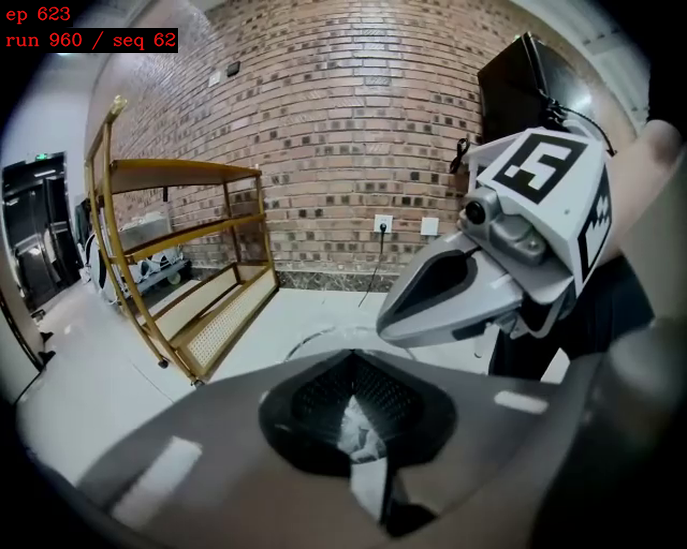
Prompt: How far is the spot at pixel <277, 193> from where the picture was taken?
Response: 764 mm

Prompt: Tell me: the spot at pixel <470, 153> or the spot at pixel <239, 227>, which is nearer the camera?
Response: the spot at pixel <470, 153>

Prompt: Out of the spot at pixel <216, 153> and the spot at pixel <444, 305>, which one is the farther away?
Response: the spot at pixel <216, 153>

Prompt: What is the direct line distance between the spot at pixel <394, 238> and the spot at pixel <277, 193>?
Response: 657 mm

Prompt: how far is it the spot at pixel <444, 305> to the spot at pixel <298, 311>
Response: 769 mm

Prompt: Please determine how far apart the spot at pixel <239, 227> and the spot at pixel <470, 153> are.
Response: 1226 mm

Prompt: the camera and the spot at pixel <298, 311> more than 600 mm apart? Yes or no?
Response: yes

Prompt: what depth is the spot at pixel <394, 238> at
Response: 814 mm

